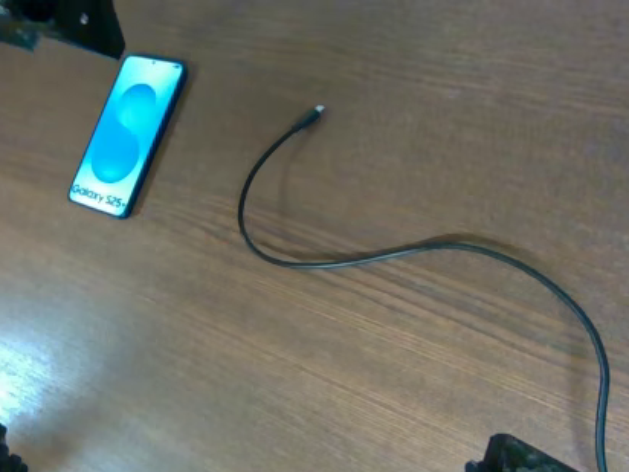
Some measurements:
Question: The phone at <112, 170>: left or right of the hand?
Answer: Left

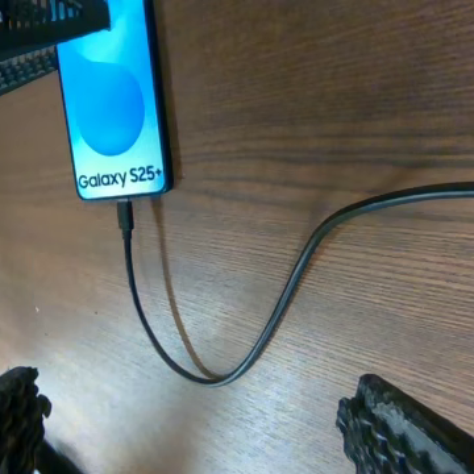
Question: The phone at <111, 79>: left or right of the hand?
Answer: Left

